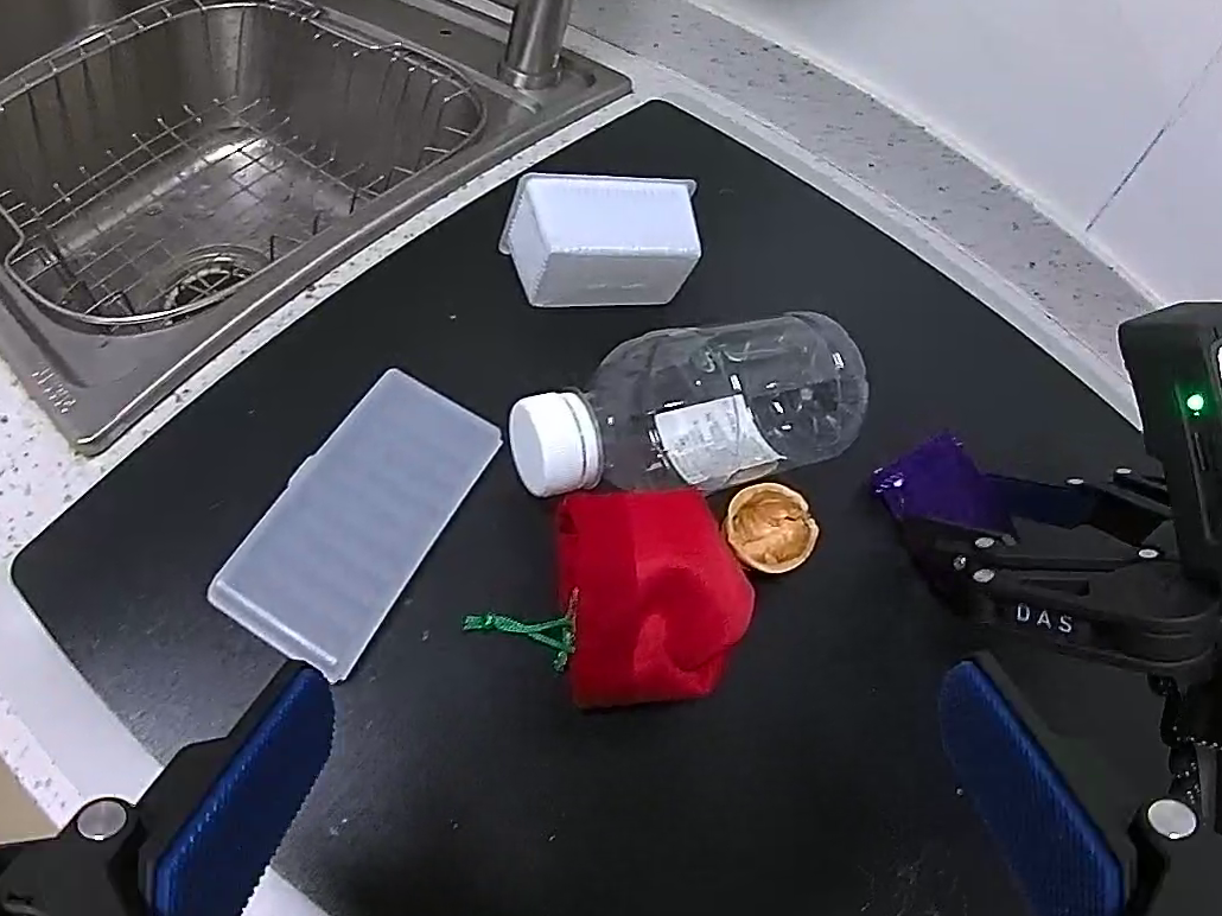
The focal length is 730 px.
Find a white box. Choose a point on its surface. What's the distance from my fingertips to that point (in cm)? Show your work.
Where the fingertips would meet: pixel (629, 652), depth ≈ 13.1 cm
White box: pixel (587, 241), depth ≈ 27.5 cm
Ahead = object depth - fingertip depth = 27.5 - 13.1 = 14.4 cm
Right of the fingertips ≈ -1.6 cm
Down from the fingertips ≈ -12.1 cm
Distance = √(ahead² + right² + down²) = √(14.4² + (-1.6)² + (-12.1)²) = 18.9 cm
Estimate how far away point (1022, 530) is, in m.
0.314
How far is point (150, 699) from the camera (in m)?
0.175
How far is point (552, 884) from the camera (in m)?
0.183
